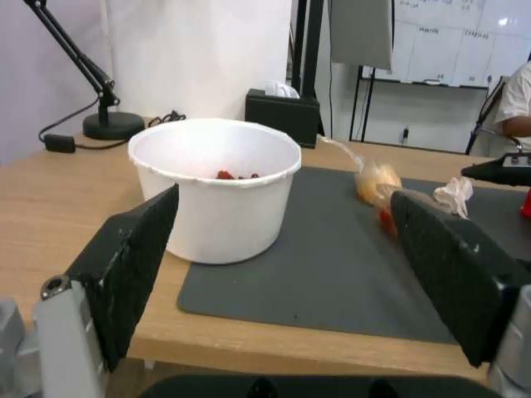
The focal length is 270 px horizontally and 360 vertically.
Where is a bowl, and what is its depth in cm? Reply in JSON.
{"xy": [221, 182], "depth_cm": 28.1}
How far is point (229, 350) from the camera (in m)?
0.258
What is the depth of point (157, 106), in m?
0.867
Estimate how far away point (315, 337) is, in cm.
27.1
